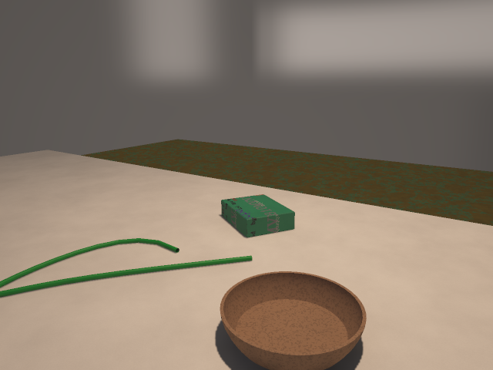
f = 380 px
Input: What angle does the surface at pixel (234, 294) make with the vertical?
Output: 16 deg
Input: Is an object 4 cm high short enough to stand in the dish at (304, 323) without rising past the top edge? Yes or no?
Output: no
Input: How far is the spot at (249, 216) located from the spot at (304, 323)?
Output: 16 cm
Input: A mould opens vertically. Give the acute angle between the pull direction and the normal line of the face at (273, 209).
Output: 0 deg
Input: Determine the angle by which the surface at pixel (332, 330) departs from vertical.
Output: 90 deg
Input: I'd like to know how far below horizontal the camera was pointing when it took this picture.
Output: 15 deg
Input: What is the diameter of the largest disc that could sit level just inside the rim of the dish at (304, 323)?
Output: 9 cm
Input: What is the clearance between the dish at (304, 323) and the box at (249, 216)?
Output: 11 cm
